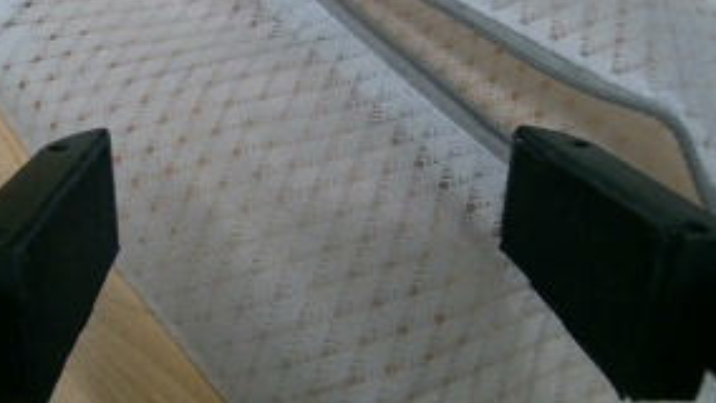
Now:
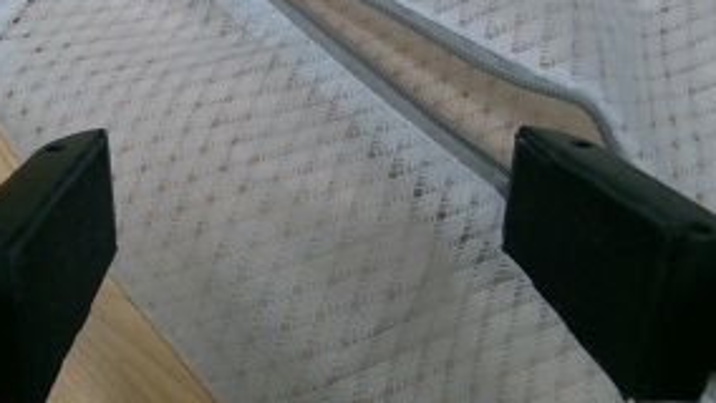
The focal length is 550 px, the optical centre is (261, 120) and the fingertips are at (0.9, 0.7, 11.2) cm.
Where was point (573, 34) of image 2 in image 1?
[649, 36]
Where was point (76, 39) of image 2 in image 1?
[94, 26]
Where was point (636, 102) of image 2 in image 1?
[712, 112]
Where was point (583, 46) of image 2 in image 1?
[660, 51]
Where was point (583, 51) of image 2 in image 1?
[660, 56]
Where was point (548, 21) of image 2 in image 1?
[620, 21]
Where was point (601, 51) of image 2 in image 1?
[679, 56]
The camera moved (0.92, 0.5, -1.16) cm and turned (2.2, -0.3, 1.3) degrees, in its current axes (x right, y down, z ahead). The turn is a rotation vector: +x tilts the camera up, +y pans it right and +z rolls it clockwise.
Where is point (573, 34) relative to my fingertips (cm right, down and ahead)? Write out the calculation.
Match in image 1: (649, 36)
Lens distortion: small
Corrected for the turn = (649, 36) rotated by (-2.2, 0.3, -1.3) degrees = (649, 48)
Shift in x = 649 - 573 = 76 px
Pixels from centre = 649 - 261 = 388 px
Depth = (focal length * move right - pixels from centre * move ahead) / shift = (550 * 0.92 - 388 * (-1.16)) / 76 = (506 - (-450.08)) / 76 = 956.08 / 76 = 12.6 cm
Right of the camera = (x - centre x) * depth / focal length = (573 - 261) * 12.6 / 550 = 7.1 cm
Down from the camera = (y - centre y) * depth / focal length = (34 - 120) * 12.6 / 550 = -2.0 cm
Offset = (right, down, depth) - fingertips = (7.1, -2.0, 12.6) - (0.9, 0.7, 11.2) = (6.2, -2.7, 1.4) cm
Between the fingers? no
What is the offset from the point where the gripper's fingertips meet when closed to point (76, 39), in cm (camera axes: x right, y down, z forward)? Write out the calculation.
Match in image 1: (94, 26)
Lens distortion: small
Corrected for the turn = (94, 26) rotated by (-2.2, 0.3, -1.3) degrees = (96, 51)
Shift in x = 96 - 76 = 20 px
Pixels from centre = 96 - 261 = -165 px
Depth = (focal length * move right - pixels from centre * move ahead) / shift = (550 * 0.92 - (-165) * (-1.16)) / 20 = (506 - 191.4) / 20 = 314.6 / 20 = 15.7 cm
Right of the camera = (x - centre x) * depth / focal length = (76 - 261) * 15.7 / 550 = -5.3 cm
Down from the camera = (y - centre y) * depth / focal length = (39 - 120) * 15.7 / 550 = -2.3 cm
Offset = (right, down, depth) - fingertips = (-5.3, -2.3, 15.7) - (0.9, 0.7, 11.2) = (-6.2, -3.0, 4.5) cm
Between the fingers? no
